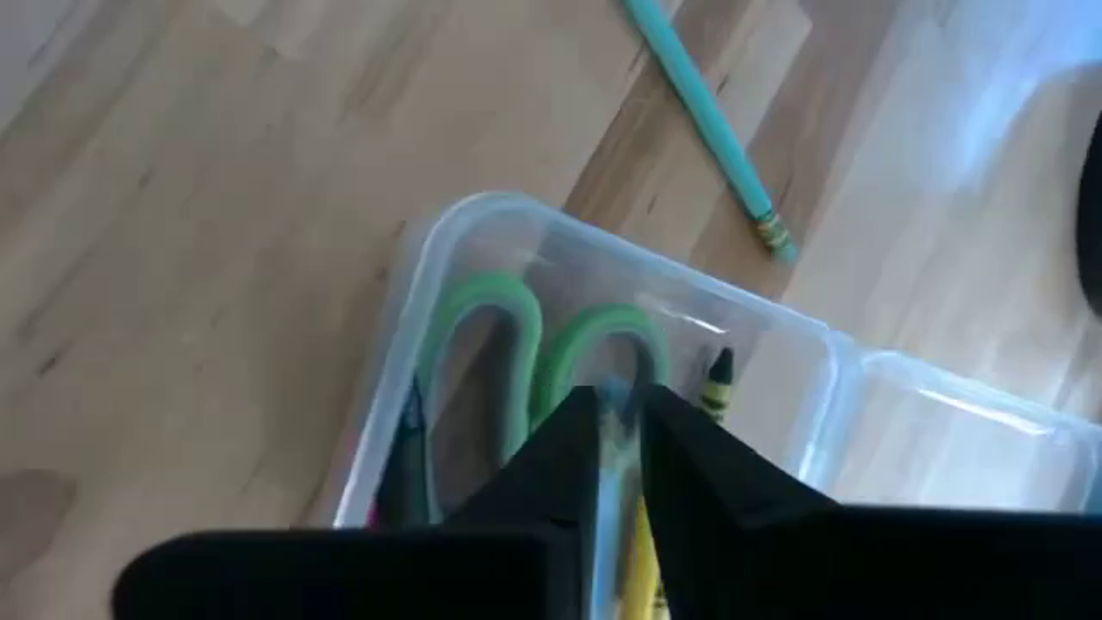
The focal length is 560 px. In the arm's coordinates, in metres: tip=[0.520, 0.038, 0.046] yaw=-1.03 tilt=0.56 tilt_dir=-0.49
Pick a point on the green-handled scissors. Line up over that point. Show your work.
Green-handled scissors: at (541, 371)
Where the gripper would land: (540, 375)
Error right in the picture ≈ 0.001 m
Error up in the picture ≈ 0.001 m
Picture right, in the arm's axes = (cos(yaw), sin(yaw)) = (cos(-1.03), sin(-1.03)) = (0.515, -0.857)
Picture up, in the arm's axes = (-sin(yaw), cos(yaw)) = (0.857, 0.515)
Move = error right * picture right + error up * picture up = 0.001 * (0.515, -0.857) + 0.001 * (0.857, 0.515) = (0.001, 0.000) m
New position = tip + move = (0.520, 0.038) + (0.001, 0.000) = (0.521, 0.038) m
Distance to move = sqrt(0.001^2 + 0.000^2) = 0.001 m
Lined up before moving (within 0.02 m)? 0.001 < 0.02, so yes
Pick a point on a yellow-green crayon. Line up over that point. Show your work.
Yellow-green crayon: at (720, 372)
Where the gripper would land: (540, 375)
Error right in the picture ≈ 0.061 m
Error up in the picture ≈ -0.005 m
Picture right, in the arm's axes = (cos(yaw), sin(yaw)) = (cos(-1.03), sin(-1.03)) = (0.515, -0.857)
Picture up, in the arm's axes = (-sin(yaw), cos(yaw)) = (0.857, 0.515)
Move = error right * picture right + error up * picture up = 0.061 * (0.515, -0.857) + (-0.005) * (0.857, 0.515) = (0.027, -0.055) m
New position = tip + move = (0.520, 0.038) + (0.027, -0.055) = (0.547, -0.017) m
Distance to move = sqrt(0.027^2 + (-0.055)^2) = 0.061 m
Lined up before moving (within 0.02 m)? 0.061 >= 0.02, so no
